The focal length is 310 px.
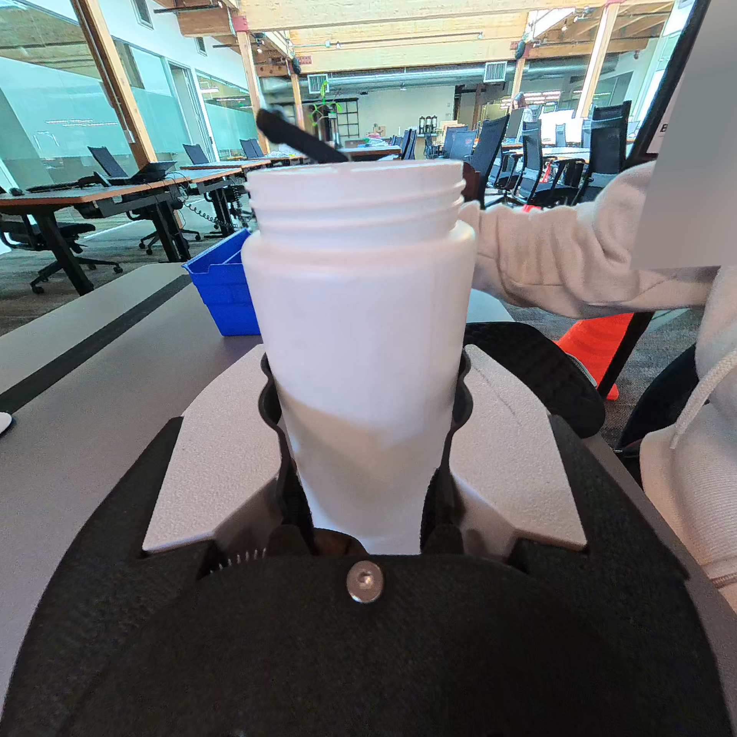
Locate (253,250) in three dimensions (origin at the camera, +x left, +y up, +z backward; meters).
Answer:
(0.030, 0.031, -0.080)

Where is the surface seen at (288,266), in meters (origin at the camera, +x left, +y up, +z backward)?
(0.019, 0.024, -0.074)

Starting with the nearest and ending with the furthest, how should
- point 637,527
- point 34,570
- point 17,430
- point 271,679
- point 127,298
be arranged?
point 271,679 → point 637,527 → point 34,570 → point 17,430 → point 127,298

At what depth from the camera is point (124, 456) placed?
26.6 centimetres

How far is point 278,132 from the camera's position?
0.26 metres

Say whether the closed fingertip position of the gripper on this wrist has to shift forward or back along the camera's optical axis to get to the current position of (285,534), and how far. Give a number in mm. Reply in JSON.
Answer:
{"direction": "back", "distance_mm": 84}

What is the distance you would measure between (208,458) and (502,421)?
7.7 centimetres

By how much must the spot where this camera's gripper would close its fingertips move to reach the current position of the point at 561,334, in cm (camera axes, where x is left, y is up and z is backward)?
(-107.4, 17.9, -157.7)

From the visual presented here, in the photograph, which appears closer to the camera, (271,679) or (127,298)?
(271,679)

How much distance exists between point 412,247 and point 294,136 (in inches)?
9.71

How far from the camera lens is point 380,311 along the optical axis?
0.08 m

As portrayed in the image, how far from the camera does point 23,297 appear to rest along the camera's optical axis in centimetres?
259.1

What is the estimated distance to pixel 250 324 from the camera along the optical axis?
417mm

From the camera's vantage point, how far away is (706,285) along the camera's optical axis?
0.28 m

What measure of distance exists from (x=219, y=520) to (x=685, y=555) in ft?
0.85

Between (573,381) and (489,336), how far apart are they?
0.10m

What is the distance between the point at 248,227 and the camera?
13.809 ft

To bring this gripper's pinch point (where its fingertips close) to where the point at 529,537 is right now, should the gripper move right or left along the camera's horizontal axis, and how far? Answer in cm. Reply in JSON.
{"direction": "right", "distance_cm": 3.2}

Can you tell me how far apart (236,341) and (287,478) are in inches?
15.31

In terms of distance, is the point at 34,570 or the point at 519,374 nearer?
the point at 34,570

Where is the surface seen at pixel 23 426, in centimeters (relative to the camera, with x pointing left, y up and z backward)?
(33.7, -5.7, -30.2)

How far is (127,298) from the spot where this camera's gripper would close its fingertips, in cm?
62.4

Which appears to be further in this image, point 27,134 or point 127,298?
point 27,134

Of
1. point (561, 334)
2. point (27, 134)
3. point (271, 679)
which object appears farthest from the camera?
point (27, 134)

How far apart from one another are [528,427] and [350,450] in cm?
5.4

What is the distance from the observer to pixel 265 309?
3.36 inches

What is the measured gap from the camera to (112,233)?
4.41 metres
